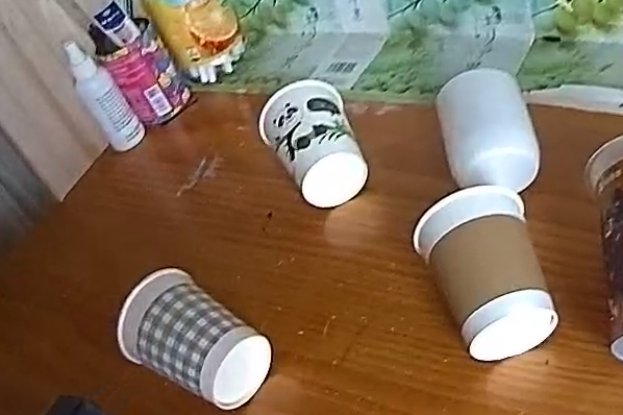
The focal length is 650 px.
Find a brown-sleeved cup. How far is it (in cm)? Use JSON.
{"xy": [487, 275], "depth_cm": 34.9}
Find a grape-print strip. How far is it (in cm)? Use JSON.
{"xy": [575, 9], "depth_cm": 54.5}
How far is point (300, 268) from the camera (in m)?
0.473
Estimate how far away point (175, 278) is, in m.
0.420
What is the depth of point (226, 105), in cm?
66.5
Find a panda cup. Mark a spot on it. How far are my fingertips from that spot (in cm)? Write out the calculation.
Where the fingertips would meet: pixel (380, 390), depth ≈ 12.9 cm
Panda cup: pixel (315, 145), depth ≈ 47.9 cm
Forward = object depth − fingertip depth = 47.9 − 12.9 = 35.0 cm
Right of the fingertips ≈ -4.6 cm
Down from the fingertips ≈ -8.7 cm
Total distance = √(forward² + right² + down²) = √(35.0² + (-4.6)² + (-8.7)²) = 36.4 cm
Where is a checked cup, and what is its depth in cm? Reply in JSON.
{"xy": [195, 338], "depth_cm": 38.0}
